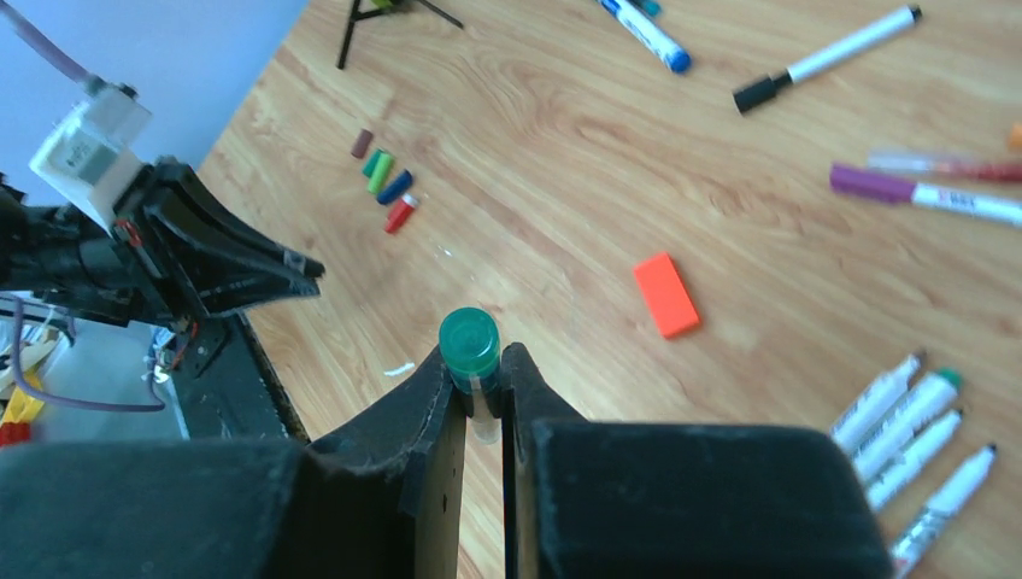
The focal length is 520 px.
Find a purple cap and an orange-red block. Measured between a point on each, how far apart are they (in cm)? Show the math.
Purple cap: at (853, 181), depth ~ 28.4 cm
Orange-red block: at (669, 302), depth ~ 31.5 cm
Difference across the image ~ 11.5 cm
Depth difference = 31.5 - 28.4 = 3.1 cm
Distance = sqrt(difference across the image**2 + depth difference**2) = sqrt(11.5**2 + 3.1**2) = 11.9 cm
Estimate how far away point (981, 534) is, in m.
0.225
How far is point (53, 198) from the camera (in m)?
0.749
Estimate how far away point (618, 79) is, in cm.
40.2
